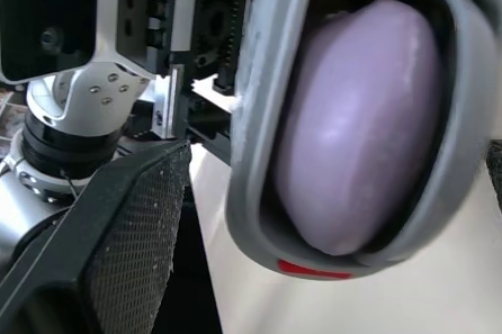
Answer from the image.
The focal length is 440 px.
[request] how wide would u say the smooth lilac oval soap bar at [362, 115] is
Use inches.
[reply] Something like 1.0 in.
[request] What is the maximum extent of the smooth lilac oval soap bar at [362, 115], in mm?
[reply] It's 43 mm long.
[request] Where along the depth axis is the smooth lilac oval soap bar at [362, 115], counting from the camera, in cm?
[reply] Depth: 6.6 cm.
